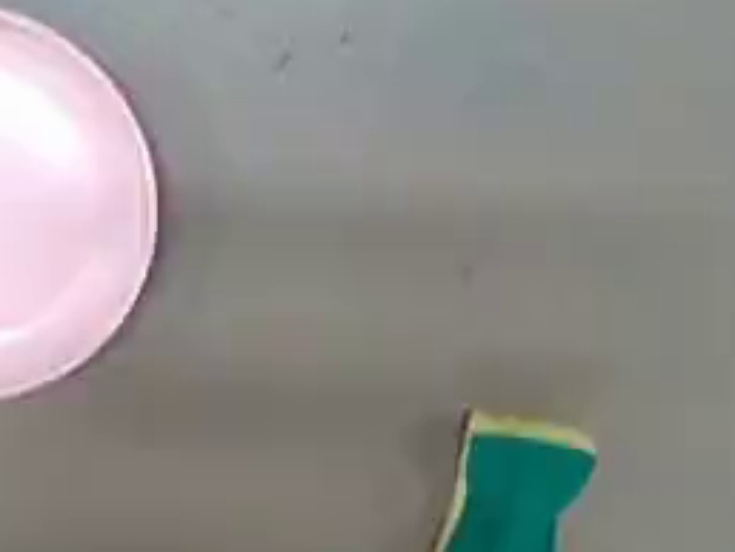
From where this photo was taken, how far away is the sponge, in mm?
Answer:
600 mm
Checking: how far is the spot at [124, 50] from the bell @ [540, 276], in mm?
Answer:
Not found
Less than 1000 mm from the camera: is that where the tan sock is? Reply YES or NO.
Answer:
Tan sock not visible
